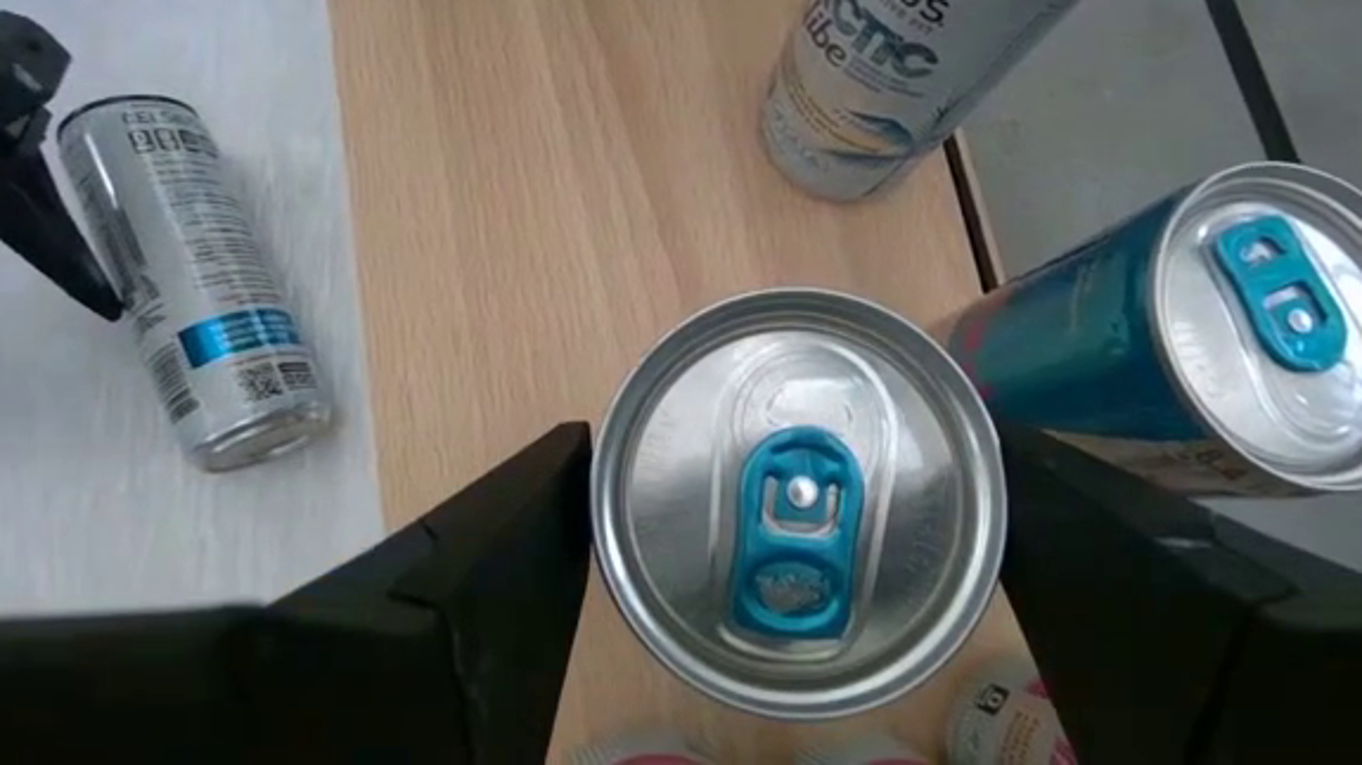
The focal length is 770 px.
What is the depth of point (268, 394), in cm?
30.5
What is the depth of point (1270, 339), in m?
0.111
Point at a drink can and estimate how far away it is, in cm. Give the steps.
Location: (797, 489)
Edges: (799, 290), (799, 718)
Span in pixels = 718 - 290 = 428 px
Physical span ≈ 5.2 cm
Depth = focal length · physical span / span in pixels = 770 · 5.2 / 428 = 9.4 cm
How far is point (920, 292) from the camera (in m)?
0.257
